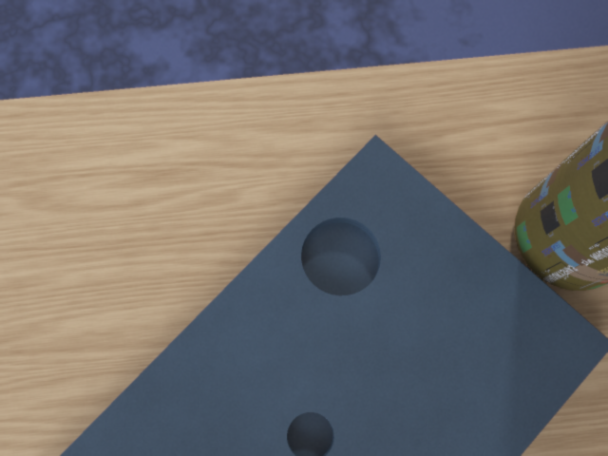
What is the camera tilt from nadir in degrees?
About 13°.
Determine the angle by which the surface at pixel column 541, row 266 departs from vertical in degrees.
About 0°.
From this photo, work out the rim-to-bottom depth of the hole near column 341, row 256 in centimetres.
About 1cm.
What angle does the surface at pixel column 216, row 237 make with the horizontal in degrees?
About 0°.
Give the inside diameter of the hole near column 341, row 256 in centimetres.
About 3cm.
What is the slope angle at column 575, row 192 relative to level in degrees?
About 90°.
